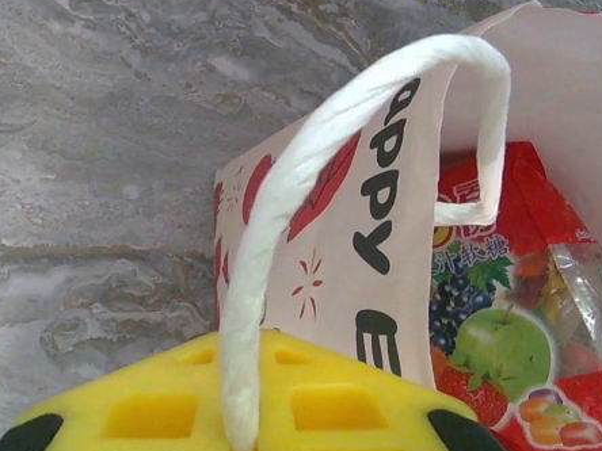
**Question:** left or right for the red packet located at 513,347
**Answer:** right

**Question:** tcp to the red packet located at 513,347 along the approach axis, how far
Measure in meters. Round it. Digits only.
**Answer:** 0.09

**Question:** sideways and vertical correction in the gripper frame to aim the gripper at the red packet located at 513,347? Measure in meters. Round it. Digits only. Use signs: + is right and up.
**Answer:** 0.11, -0.09

